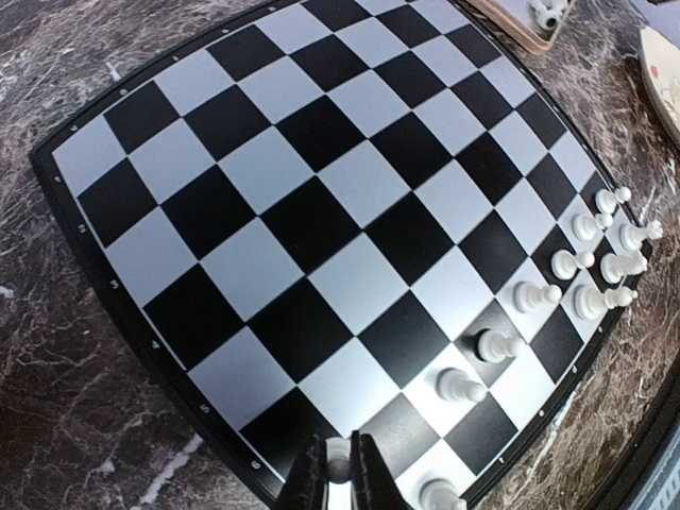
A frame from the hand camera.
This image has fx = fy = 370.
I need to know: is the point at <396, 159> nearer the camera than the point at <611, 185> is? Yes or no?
Yes
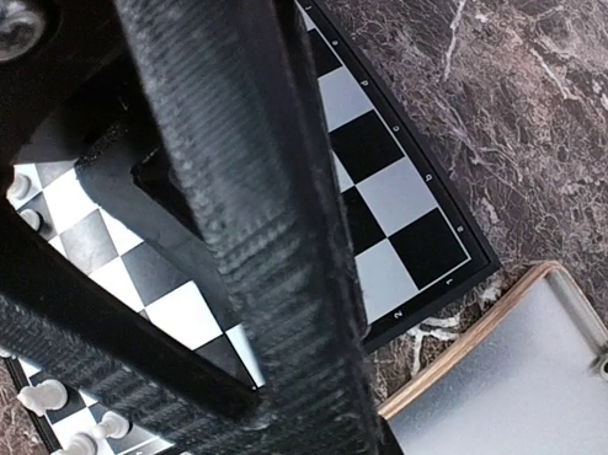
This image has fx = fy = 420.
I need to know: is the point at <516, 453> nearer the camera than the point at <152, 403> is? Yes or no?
No
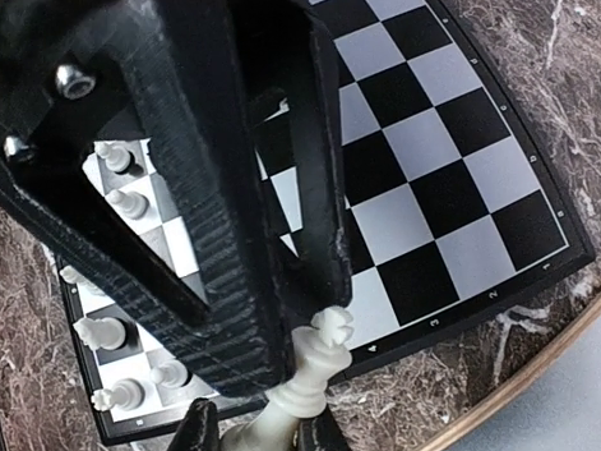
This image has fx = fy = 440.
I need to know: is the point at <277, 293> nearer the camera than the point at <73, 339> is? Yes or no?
Yes
